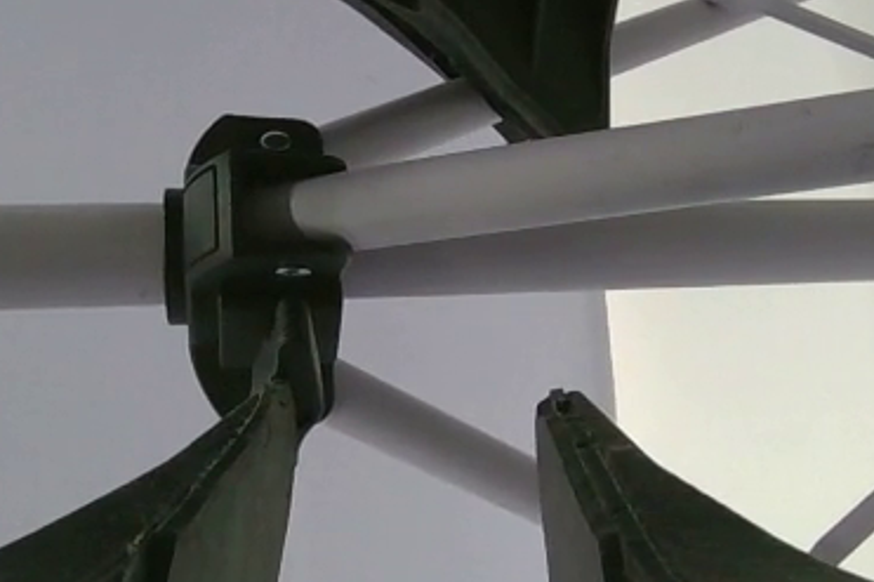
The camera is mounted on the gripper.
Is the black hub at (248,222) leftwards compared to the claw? yes
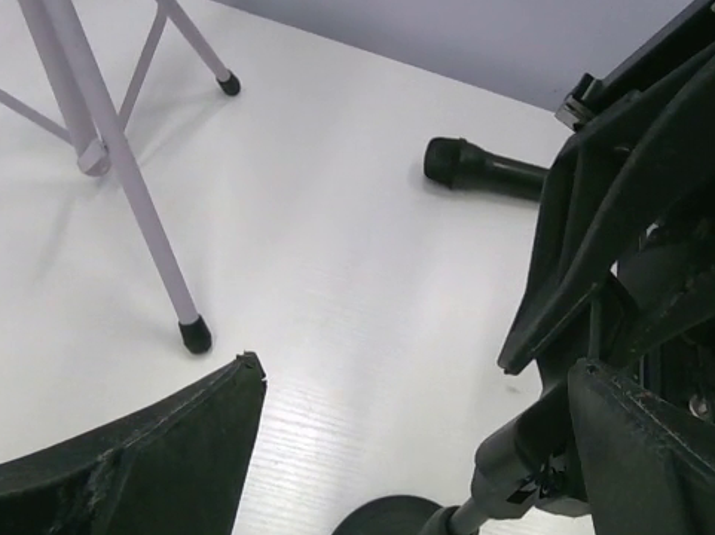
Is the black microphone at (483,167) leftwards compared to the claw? no
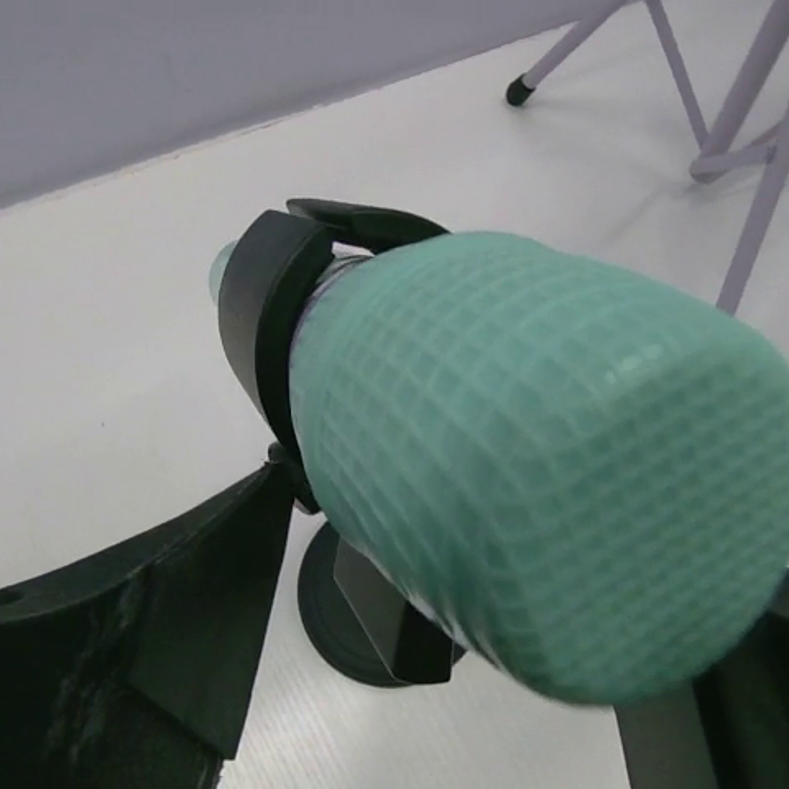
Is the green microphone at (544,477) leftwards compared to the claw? no
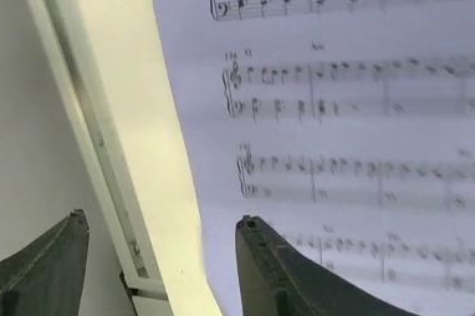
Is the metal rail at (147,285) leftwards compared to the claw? yes
